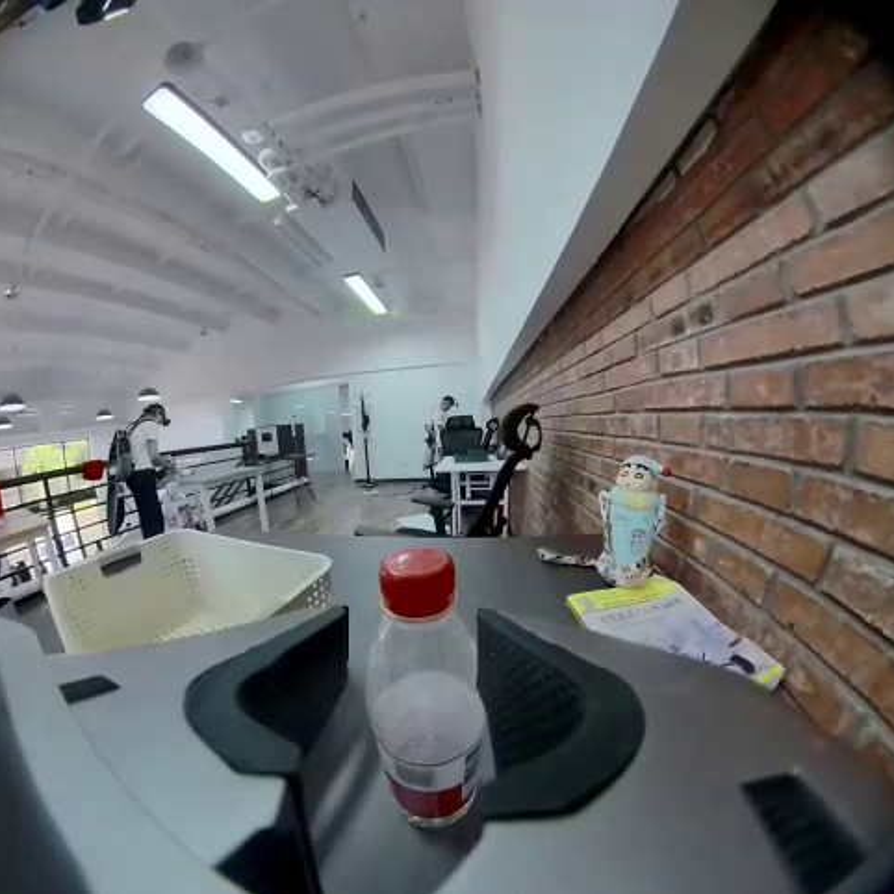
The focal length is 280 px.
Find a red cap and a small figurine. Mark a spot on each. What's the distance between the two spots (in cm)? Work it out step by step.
Red cap: at (418, 581), depth ≈ 10.1 cm
Small figurine: at (633, 509), depth ≈ 37.6 cm
Difference in the image plane ≈ 34.7 cm
Depth difference = 37.6 - 10.1 = 27.5 cm
Distance = √(difference in the image plane² + depth difference²) = √(34.7² + 27.5²) = 44.3 cm
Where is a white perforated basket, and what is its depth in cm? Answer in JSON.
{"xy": [175, 585], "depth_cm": 38.9}
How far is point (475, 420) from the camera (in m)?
4.820
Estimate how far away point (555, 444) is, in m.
1.143
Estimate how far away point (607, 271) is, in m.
0.529
